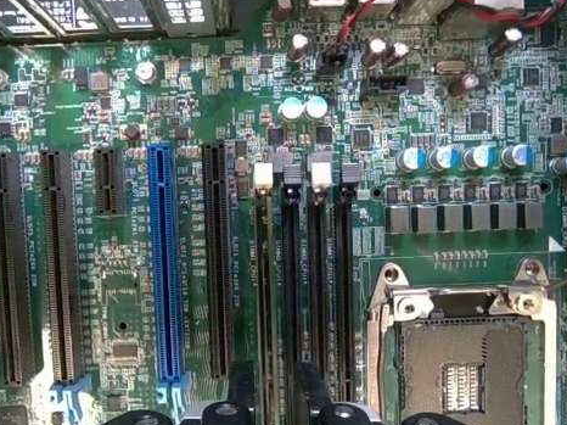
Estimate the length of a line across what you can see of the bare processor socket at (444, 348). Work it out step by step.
Physical size ≈ 7.8 cm
Endpoints: (366, 344), (557, 356)
Apparent size = √((557 - 366)² + (356 - 344)²) = 191 px
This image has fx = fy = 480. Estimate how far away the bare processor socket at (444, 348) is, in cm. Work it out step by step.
Distance from the camera = focal length × physical size / apparent size = 480 × 7.8 / 191 = 19.6 cm
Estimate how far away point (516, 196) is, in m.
0.189
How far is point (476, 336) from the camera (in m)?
0.191
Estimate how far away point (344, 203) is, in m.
0.185
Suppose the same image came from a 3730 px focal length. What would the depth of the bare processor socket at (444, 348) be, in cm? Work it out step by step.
Distance from the camera = focal length × physical size / apparent size = 3730 × 7.8 / 191 = 152.3 cm
